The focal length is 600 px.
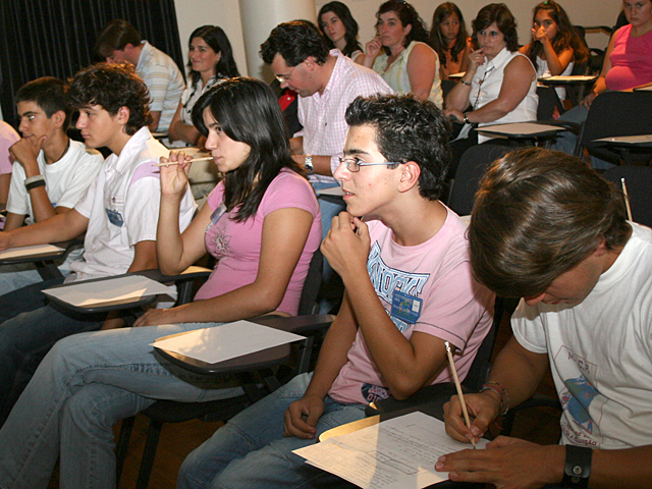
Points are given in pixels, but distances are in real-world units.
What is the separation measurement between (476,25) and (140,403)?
9.85ft

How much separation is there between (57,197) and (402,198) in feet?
6.50

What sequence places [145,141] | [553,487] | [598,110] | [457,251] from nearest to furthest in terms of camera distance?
[553,487] < [457,251] < [145,141] < [598,110]

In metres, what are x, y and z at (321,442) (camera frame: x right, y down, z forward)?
(-0.01, 0.33, 1.00)

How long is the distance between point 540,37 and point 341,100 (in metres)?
2.94

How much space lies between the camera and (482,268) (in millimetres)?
962

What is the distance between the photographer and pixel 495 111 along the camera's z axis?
11.5 ft

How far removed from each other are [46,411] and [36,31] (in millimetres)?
4961

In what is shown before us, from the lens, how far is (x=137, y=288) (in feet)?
5.77

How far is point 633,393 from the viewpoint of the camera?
992 millimetres

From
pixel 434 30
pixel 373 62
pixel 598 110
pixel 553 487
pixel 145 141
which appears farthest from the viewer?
pixel 434 30

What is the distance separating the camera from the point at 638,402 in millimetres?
985

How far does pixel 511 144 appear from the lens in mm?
3377

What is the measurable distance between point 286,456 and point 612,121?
2503mm

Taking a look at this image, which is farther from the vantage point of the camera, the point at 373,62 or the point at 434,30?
the point at 434,30

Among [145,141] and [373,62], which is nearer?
[145,141]

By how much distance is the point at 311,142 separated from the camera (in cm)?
301

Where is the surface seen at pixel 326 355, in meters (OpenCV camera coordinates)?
(0.00, 0.27, 1.44)

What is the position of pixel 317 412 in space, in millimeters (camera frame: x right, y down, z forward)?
(-19, 374, 1330)

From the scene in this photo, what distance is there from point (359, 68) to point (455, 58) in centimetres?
360

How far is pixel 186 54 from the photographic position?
247 inches

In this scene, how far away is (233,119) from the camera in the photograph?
71.3 inches

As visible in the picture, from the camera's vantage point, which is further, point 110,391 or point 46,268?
point 46,268
